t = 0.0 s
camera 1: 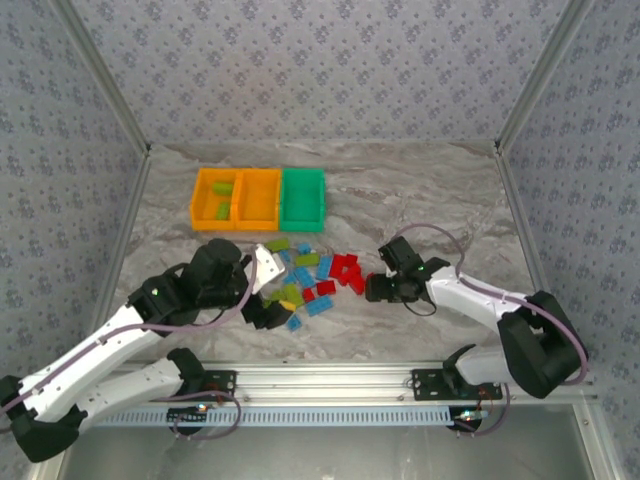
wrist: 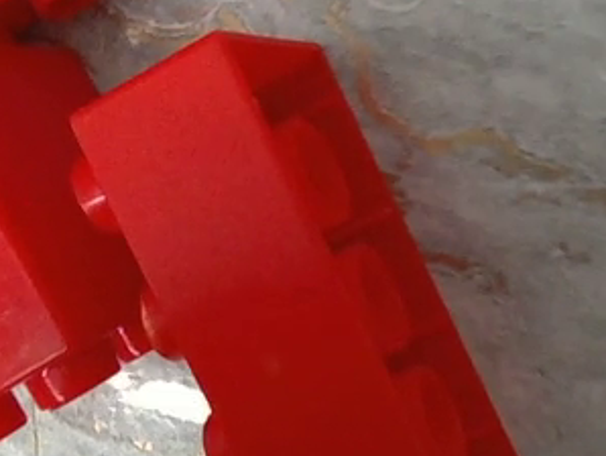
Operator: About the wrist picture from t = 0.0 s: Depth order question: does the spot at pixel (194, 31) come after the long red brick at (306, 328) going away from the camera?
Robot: Yes
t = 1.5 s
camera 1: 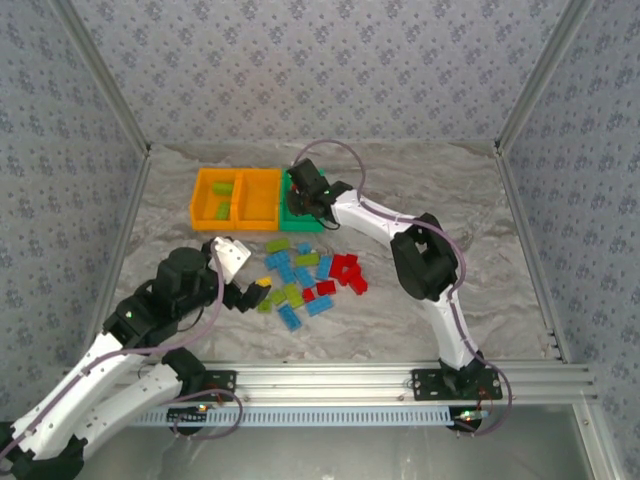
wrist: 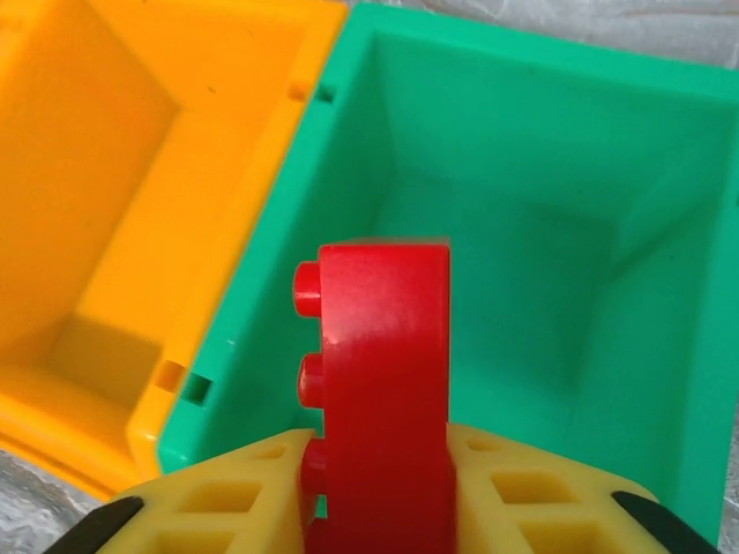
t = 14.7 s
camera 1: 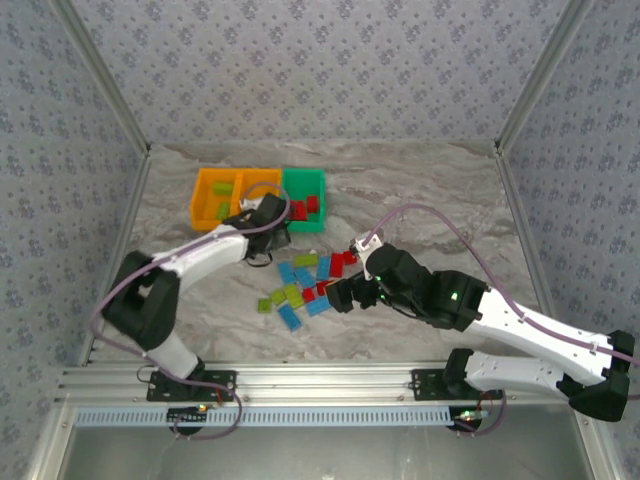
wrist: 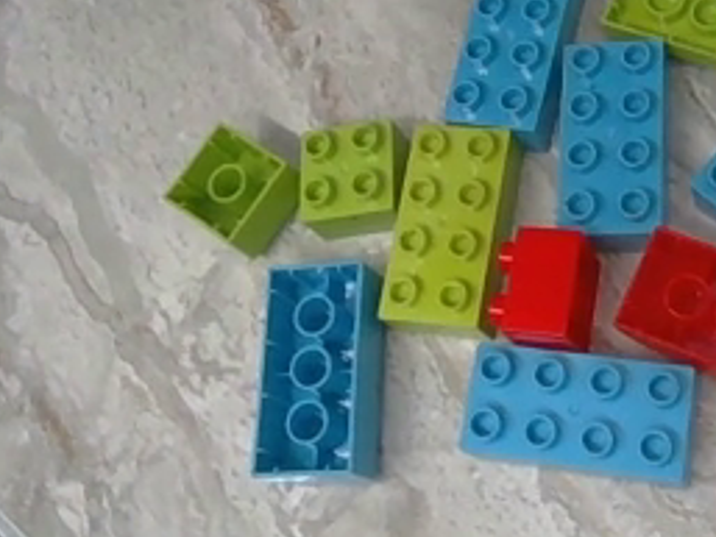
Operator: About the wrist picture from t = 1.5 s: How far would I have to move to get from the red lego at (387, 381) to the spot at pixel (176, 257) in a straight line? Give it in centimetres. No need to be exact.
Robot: 17
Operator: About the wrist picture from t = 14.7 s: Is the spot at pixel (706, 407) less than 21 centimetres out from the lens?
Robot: No
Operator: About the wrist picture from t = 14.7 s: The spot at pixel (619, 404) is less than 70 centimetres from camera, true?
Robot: Yes
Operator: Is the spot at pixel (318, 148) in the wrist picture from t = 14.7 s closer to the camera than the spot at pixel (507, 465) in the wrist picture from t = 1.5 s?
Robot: No
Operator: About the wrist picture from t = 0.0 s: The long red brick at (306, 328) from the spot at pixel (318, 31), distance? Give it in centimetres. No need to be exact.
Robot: 4
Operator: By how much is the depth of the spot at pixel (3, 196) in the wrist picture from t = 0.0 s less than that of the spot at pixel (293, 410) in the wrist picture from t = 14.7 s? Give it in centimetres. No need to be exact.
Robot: 24
